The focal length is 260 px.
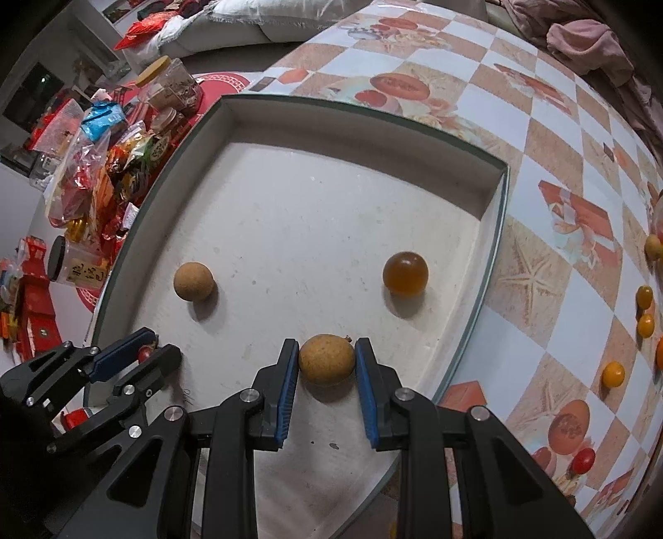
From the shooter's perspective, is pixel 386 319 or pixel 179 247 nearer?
pixel 386 319

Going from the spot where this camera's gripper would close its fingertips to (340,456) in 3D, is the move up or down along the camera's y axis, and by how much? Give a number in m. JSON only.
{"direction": "down", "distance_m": 0.060}

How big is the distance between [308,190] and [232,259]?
0.064 meters

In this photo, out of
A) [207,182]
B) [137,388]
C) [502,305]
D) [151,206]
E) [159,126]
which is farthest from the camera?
[159,126]

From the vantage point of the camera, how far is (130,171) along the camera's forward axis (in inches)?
15.01

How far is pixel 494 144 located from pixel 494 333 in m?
0.135

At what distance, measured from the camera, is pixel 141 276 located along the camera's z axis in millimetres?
162

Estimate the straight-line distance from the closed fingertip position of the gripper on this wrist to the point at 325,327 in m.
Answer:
0.014

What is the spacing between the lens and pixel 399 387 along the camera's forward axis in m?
0.085

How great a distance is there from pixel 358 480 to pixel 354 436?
3.1 cm

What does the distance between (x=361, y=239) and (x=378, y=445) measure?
105 millimetres

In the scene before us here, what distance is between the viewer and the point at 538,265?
0.119 meters

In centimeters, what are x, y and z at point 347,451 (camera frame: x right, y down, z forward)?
(1.2, 9.4, 12.0)

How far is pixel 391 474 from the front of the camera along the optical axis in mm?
88

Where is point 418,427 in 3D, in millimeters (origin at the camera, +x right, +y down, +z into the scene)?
(27, 41, 61)

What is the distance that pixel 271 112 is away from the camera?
0.152m

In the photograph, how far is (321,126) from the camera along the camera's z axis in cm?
14.9

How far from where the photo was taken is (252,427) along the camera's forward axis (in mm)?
67

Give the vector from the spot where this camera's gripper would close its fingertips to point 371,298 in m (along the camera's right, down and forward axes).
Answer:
(0.023, -0.028, 0.004)

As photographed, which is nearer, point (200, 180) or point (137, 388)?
point (137, 388)

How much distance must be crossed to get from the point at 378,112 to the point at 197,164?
0.454 ft

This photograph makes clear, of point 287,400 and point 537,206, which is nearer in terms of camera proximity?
point 287,400

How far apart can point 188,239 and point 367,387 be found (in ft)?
0.507

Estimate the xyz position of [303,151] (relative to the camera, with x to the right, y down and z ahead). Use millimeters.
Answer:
(-15, -91, 160)

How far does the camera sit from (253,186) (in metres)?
0.161

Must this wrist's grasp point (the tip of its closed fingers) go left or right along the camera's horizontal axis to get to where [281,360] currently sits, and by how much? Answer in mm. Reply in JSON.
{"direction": "left", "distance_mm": 19}

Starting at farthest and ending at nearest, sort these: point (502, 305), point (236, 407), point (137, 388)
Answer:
point (502, 305)
point (137, 388)
point (236, 407)
